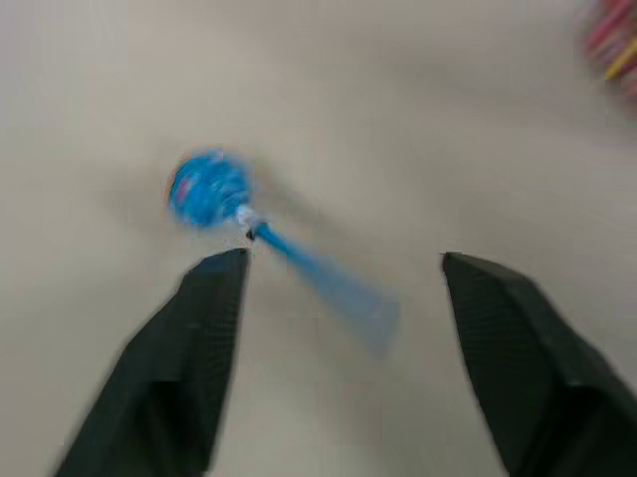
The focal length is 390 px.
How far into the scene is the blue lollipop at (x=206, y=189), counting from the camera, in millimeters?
134 millimeters
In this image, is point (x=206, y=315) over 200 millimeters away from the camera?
no
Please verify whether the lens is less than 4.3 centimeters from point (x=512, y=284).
no
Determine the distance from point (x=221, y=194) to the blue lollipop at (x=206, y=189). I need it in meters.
0.005 meters
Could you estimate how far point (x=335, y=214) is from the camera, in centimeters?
14.8 centimeters
